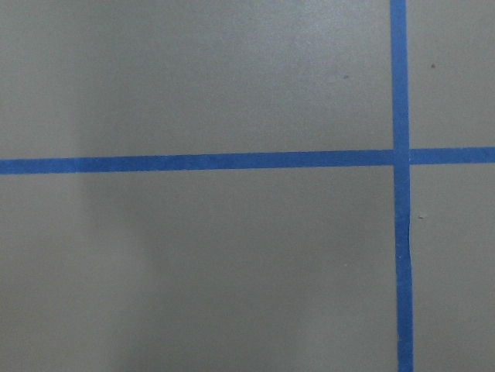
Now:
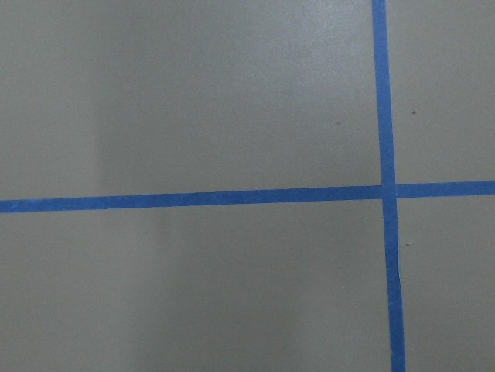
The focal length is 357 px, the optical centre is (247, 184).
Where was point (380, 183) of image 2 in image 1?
[391, 147]
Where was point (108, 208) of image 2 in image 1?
[77, 171]
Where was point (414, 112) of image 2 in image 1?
[433, 66]
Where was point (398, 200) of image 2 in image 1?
[412, 167]
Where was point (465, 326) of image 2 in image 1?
[481, 309]
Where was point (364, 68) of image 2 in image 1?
[378, 13]
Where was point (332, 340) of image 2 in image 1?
[333, 324]
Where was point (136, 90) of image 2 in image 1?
[110, 33]
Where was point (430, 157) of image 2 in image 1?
[449, 118]
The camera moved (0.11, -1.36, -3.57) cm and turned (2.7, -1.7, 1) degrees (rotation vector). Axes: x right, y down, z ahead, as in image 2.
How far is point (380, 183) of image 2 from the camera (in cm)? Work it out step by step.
In image 1: (391, 147)
Lens distortion: small
Without the rotation = (391, 147) rotated by (-2.7, 1.7, -1) degrees = (402, 161)
Parallax in x = 402 − 380 = 22 px
Pixels from centre = 402 − 247 = 155 px
Depth = (focal length × move right − pixels from centre × move ahead) / parallax = (357 × 0.11 − 155 × (-3.57)) / 22 = (39.27 − (-553.35)) / 22 = 592.62 / 22 = 26.9 cm
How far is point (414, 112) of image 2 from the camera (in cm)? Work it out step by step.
In image 1: (433, 66)
Lens distortion: small
Without the rotation = (433, 66) rotated by (-2.7, 1.7, -1) degrees = (442, 79)
Parallax in y = 79 − 112 = -33 px
Pixels from centre = 79 − 184 = -105 px
Depth = (focal length × move down − pixels from centre × move ahead) / parallax = (357 × (-1.36) − (-105) × (-3.57)) / (-33) = (-485.52 − 374.85) / (-33) = -860.37 / (-33) = 26.1 cm
